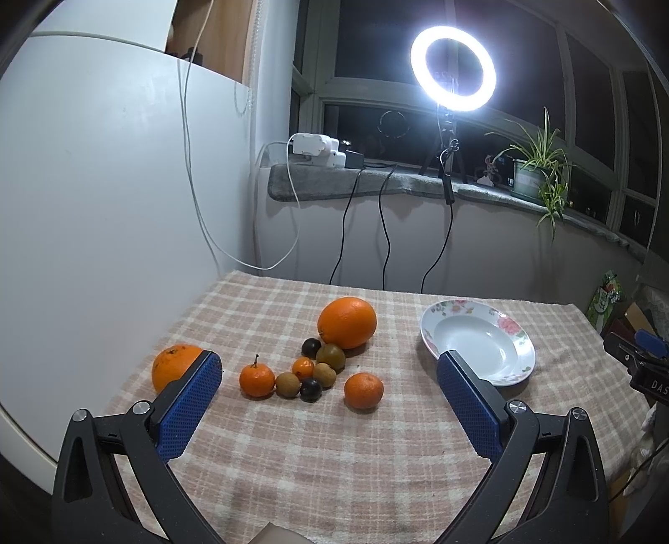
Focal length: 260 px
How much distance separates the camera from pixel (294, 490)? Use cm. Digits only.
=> 15.4
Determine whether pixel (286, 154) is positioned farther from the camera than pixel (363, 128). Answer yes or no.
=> no
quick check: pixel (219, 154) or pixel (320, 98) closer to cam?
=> pixel (219, 154)
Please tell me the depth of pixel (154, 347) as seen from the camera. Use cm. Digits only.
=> 28.2
